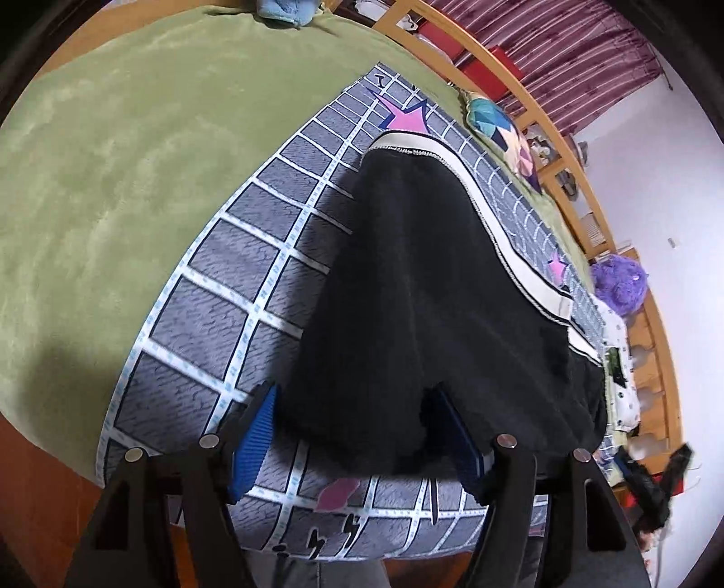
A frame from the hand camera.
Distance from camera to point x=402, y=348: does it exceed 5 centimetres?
yes
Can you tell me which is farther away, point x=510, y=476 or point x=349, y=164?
point x=349, y=164
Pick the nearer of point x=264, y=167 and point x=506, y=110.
point x=264, y=167
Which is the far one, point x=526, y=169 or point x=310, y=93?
point x=526, y=169
